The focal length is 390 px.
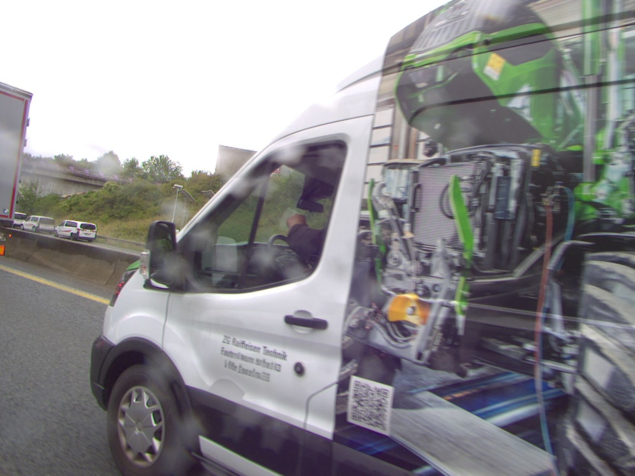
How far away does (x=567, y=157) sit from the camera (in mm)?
1138

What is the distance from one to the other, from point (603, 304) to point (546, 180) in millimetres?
442

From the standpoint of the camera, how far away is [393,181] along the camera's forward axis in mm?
1457

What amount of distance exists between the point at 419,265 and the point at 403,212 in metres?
0.24

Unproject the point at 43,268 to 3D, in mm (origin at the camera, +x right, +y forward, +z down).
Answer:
(-7249, 10547, 791)

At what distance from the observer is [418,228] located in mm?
1356

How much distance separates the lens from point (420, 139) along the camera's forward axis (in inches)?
58.0

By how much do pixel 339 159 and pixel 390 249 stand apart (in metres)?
0.75

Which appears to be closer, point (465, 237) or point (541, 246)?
point (541, 246)

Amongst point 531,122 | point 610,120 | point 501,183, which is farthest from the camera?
point 501,183

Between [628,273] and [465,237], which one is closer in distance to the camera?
[628,273]

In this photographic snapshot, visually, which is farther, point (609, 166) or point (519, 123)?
point (519, 123)

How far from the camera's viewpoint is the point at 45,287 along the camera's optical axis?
804cm

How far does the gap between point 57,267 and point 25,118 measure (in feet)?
12.1

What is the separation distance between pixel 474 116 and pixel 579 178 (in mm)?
395

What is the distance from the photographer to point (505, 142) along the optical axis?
1237 millimetres

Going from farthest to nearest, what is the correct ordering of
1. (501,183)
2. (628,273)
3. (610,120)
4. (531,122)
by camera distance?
(501,183) → (531,122) → (610,120) → (628,273)

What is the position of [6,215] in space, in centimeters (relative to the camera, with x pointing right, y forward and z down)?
(-677, 873, -47)

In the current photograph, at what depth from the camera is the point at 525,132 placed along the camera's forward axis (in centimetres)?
134

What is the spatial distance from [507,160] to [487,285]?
16.5 inches

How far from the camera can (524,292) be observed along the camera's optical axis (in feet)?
4.05

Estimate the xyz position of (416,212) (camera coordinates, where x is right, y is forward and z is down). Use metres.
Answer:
(0.40, 1.57, -0.10)

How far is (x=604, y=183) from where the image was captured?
3.53 ft
